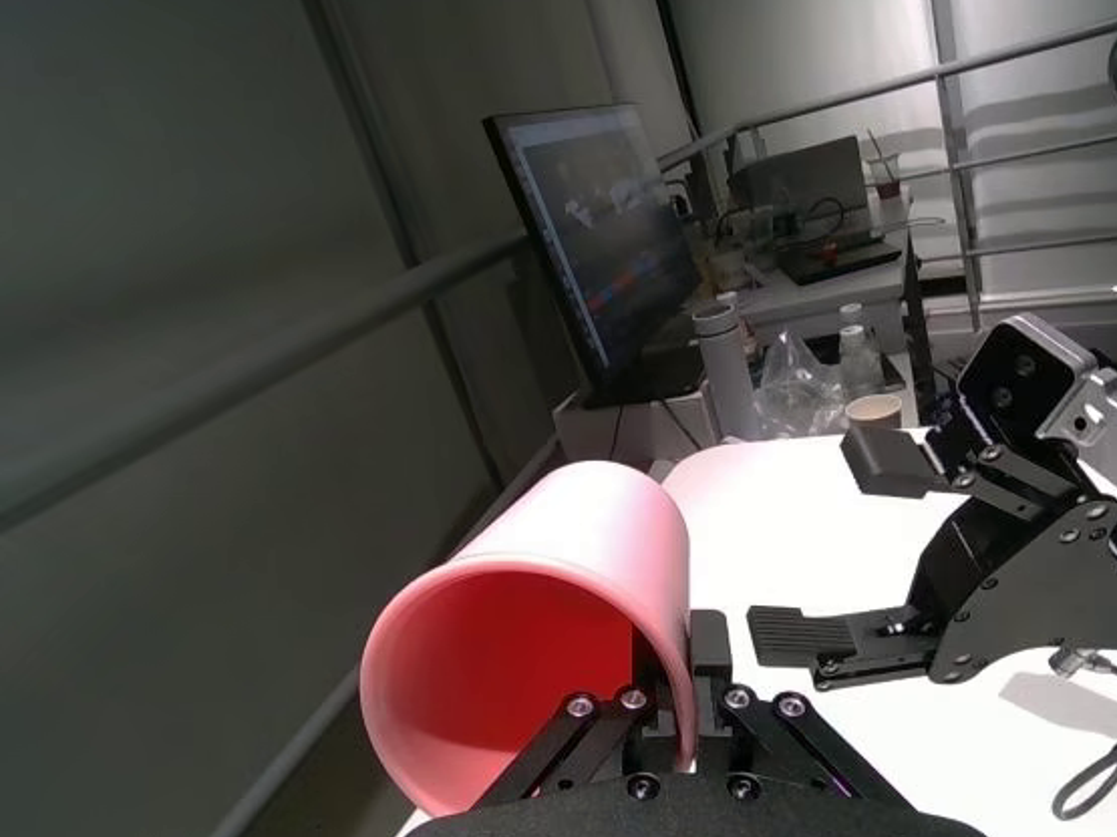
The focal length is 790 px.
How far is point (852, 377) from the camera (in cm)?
111.4
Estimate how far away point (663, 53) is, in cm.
313.0
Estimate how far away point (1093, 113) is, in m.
2.678
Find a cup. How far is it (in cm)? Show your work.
Position in the image: (870, 411)
Edges: (846, 411), (900, 411)
Size in pixels = 900 - 846 = 54 px
Real size ≈ 7.1 cm
Depth = focal length × real size / size in pixels = 790 × 7.1 / 54 = 103.9 cm
